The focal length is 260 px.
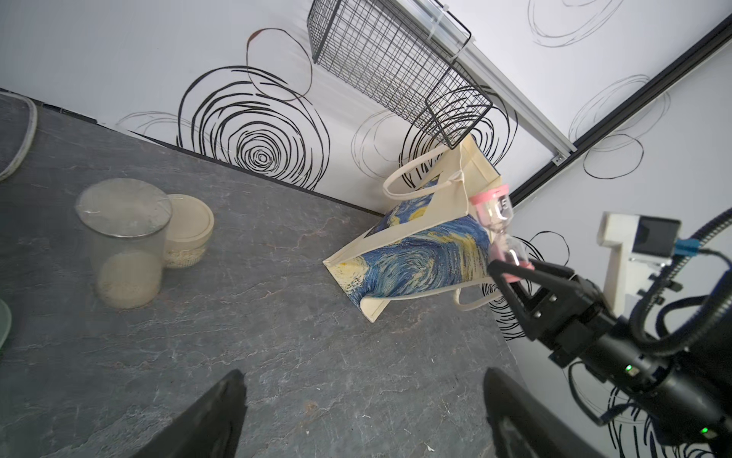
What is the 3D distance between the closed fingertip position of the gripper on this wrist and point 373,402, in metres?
0.403

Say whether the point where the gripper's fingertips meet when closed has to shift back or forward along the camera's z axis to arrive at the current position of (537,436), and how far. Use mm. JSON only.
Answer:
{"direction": "back", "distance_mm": 29}

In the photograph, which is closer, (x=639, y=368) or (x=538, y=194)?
(x=639, y=368)

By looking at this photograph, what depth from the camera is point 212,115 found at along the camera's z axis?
0.516 metres

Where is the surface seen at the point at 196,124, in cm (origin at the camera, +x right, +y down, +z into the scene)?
(-34.0, -20.3, 52.0)

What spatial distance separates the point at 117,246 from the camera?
0.785 ft

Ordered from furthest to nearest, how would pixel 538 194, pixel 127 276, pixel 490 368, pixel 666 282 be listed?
pixel 538 194, pixel 127 276, pixel 666 282, pixel 490 368

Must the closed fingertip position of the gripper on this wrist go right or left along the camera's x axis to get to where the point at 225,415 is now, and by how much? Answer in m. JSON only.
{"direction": "left", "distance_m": 0.043}

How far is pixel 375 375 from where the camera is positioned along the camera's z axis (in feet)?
1.519

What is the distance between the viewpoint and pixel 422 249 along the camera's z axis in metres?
0.457

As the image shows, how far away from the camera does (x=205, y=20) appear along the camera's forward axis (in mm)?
413

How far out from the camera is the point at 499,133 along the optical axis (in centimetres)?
67.9

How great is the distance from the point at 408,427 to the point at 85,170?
64.6cm

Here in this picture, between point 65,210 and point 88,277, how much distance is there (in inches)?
4.09

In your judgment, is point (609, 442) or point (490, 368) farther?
point (609, 442)

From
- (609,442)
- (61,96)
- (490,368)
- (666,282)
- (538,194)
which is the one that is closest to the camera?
(490,368)

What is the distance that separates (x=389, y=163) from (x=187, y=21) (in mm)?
473

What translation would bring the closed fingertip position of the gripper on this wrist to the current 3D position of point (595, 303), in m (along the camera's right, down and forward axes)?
(0.216, 0.012, 0.142)

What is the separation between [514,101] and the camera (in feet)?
1.885

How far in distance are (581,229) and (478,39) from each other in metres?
0.557

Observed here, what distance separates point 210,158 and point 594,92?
92.0 cm

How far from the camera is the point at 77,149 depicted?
1.316 ft

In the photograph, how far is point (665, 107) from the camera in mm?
616

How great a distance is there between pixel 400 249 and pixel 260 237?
268 mm

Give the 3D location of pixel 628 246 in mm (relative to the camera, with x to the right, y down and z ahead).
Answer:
(236, 12, 228)

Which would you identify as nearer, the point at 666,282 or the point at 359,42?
the point at 666,282

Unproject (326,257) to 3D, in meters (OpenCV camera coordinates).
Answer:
(-0.082, 0.052, 0.560)
